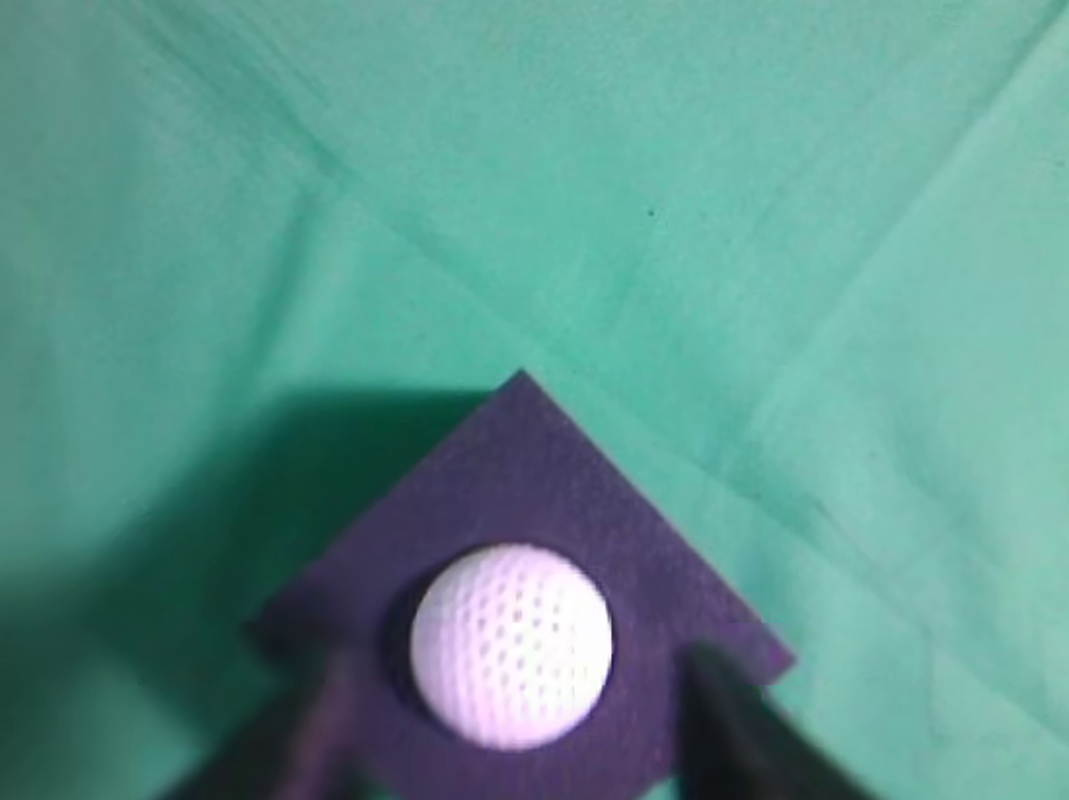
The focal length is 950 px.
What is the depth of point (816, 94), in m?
0.28
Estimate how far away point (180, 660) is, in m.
0.28
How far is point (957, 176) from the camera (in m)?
0.27
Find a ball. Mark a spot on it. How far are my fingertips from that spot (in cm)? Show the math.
Where the fingertips would meet: pixel (507, 632), depth ≈ 12.1 cm
Ball: pixel (513, 645), depth ≈ 18.0 cm
Forward = object depth - fingertip depth = 18.0 - 12.1 = 5.9 cm
Right of the fingertips ≈ 0.1 cm
Down from the fingertips ≈ 1.5 cm
Straight-line distance = sqrt(forward^2 + right^2 + down^2) = sqrt(5.9^2 + 0.1^2 + 1.5^2) = 6.1 cm
